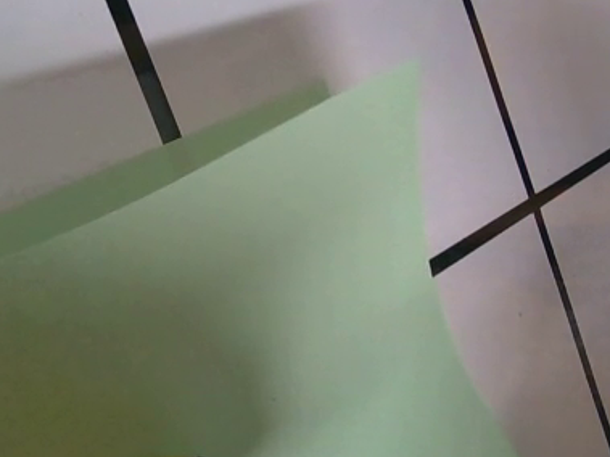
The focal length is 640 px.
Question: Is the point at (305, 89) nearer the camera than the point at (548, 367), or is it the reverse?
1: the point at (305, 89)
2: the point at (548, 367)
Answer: 1

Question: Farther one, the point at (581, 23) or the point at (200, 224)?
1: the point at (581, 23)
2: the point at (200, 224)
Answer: 1

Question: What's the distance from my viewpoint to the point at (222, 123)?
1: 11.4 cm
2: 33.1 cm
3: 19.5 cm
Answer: 1

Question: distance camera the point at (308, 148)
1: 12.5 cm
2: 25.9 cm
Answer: 1

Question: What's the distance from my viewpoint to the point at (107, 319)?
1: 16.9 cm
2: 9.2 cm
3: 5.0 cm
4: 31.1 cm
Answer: 2

